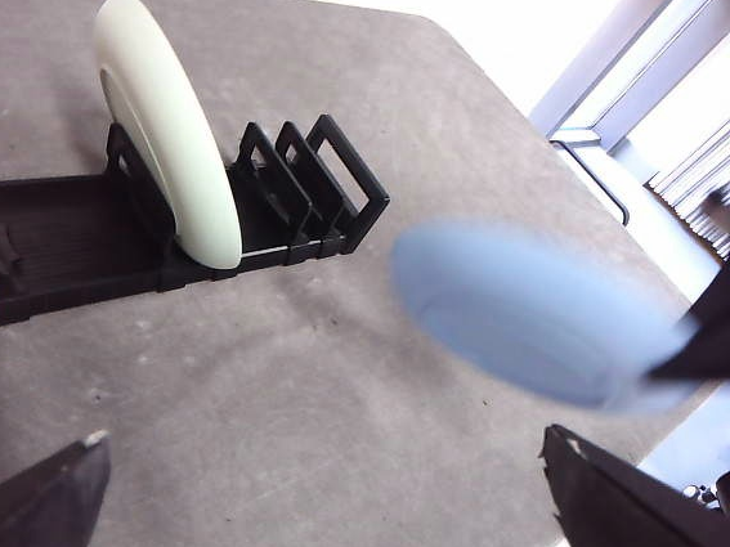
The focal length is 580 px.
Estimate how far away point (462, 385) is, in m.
0.565
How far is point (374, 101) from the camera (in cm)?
82.4
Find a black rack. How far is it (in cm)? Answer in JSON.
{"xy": [70, 241], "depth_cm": 45.6}
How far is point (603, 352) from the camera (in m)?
0.329
